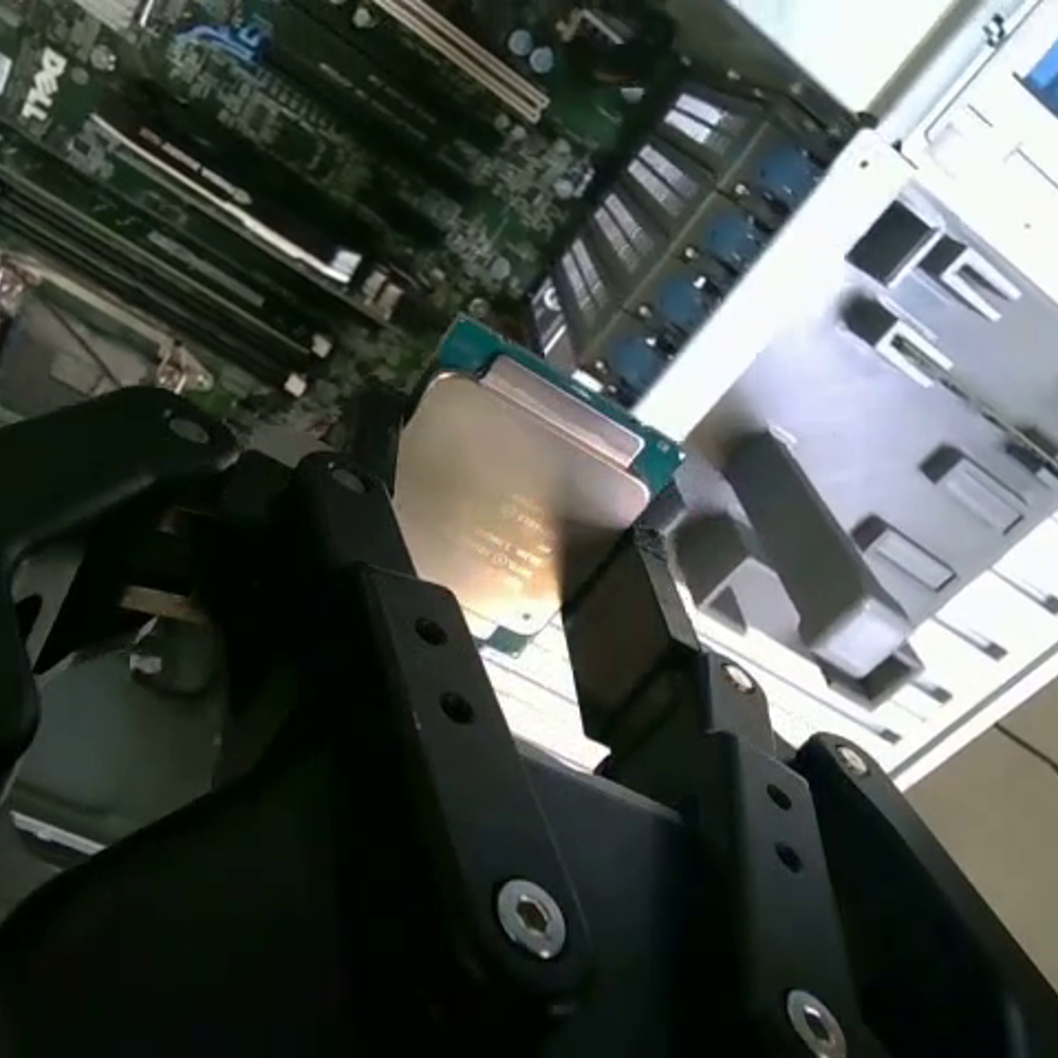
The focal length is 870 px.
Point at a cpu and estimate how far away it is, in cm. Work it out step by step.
Location: (519, 521)
Opposite edges: (403, 428), (601, 557)
Size in pixels = √((601 − 403)² + (557 − 428)²) = 236 px
Physical size ≈ 4.1 cm
Distance from the camera = focal length × physical size / size in pixels = 870 × 4.1 / 236 = 15.1 cm
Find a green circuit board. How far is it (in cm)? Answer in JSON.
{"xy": [322, 133], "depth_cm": 32.8}
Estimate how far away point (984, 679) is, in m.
0.51
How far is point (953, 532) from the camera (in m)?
0.44
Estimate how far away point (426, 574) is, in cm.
15.2
